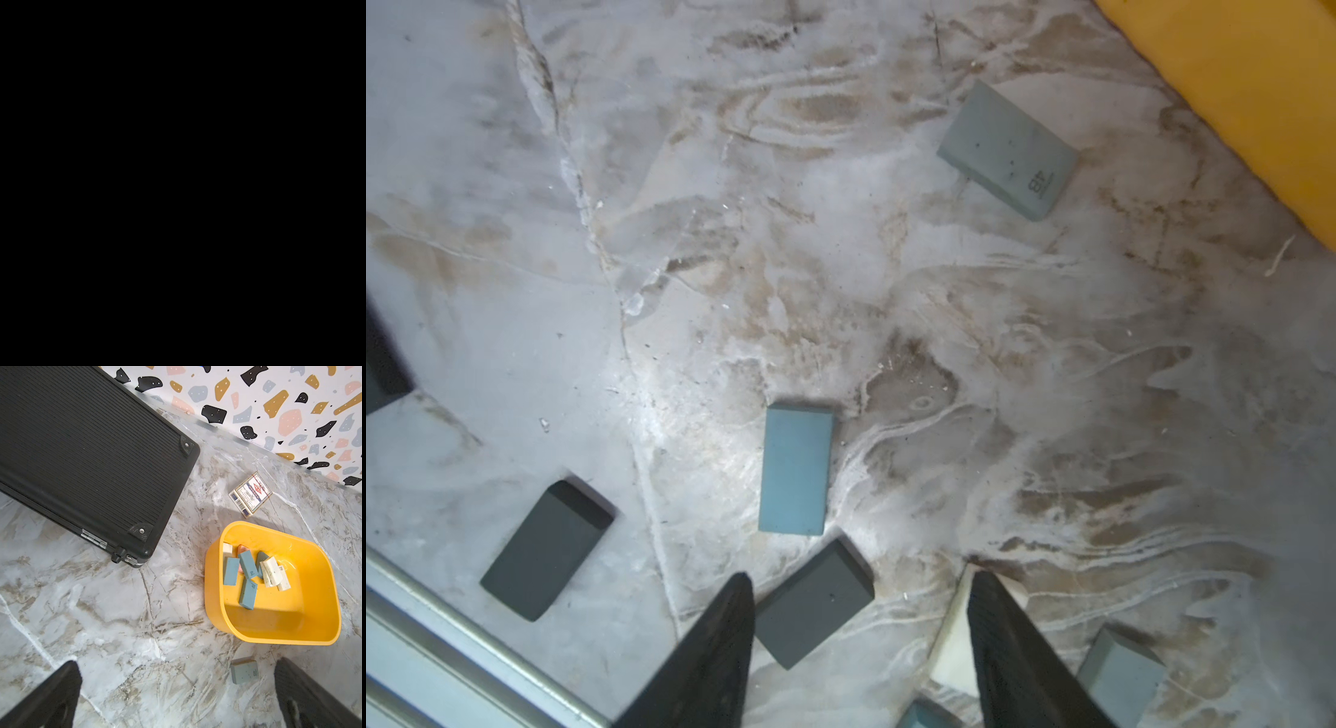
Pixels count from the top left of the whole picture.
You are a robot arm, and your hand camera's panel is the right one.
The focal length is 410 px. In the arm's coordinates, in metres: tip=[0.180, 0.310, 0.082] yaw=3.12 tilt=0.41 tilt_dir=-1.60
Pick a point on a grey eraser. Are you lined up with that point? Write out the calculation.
Grey eraser: pixel (1008, 150)
Where the gripper would land: (866, 488)
Error right in the picture ≈ 0.048 m
Error up in the picture ≈ 0.117 m
Picture right, in the arm's axes = (cos(yaw), sin(yaw)) = (cos(3.12), sin(3.12)) = (-1.000, 0.022)
Picture up, in the arm's axes = (-sin(yaw), cos(yaw)) = (-0.022, -1.000)
Move = error right * picture right + error up * picture up = 0.048 * (-1.000, 0.022) + 0.117 * (-0.022, -1.000) = (-0.051, -0.116) m
Target = tip + move = (0.180, 0.310) + (-0.051, -0.116) = (0.129, 0.194) m
Distance to move = sqrt((-0.051)^2 + (-0.116)^2) = 0.127 m
Lined up (within 0.02 m)? 0.127 >= 0.02, so no
